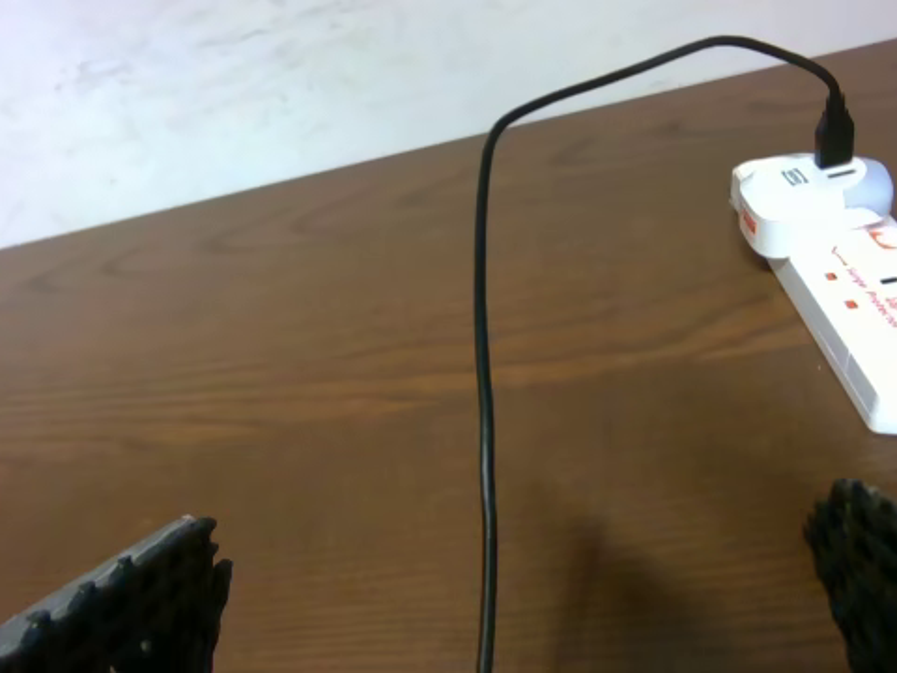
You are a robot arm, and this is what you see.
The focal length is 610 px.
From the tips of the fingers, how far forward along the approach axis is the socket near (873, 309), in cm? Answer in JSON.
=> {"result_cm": 18.4}
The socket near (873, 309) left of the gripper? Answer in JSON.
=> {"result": false}
